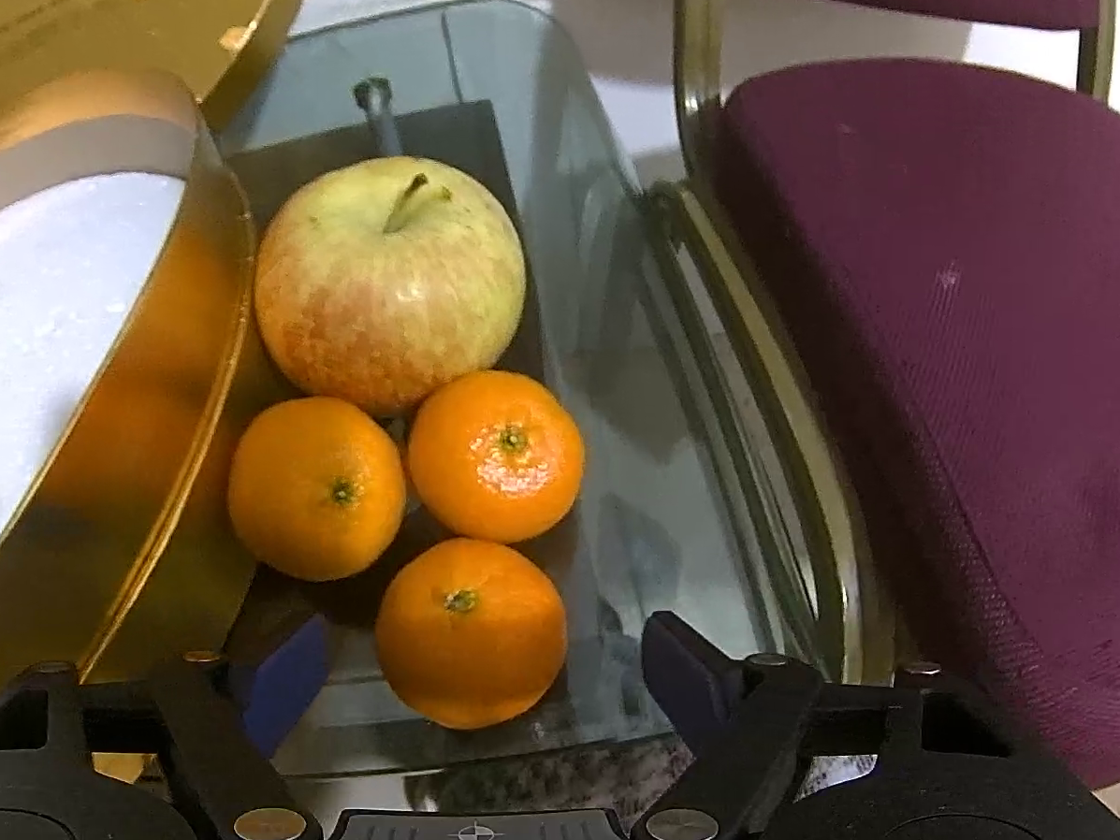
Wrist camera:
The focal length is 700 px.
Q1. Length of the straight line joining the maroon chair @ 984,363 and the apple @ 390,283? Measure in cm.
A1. 20 centimeters

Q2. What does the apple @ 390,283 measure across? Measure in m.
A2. 0.08 meters

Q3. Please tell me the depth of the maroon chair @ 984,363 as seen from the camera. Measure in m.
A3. 0.20 meters

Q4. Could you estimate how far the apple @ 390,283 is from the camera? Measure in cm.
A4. 17 centimeters

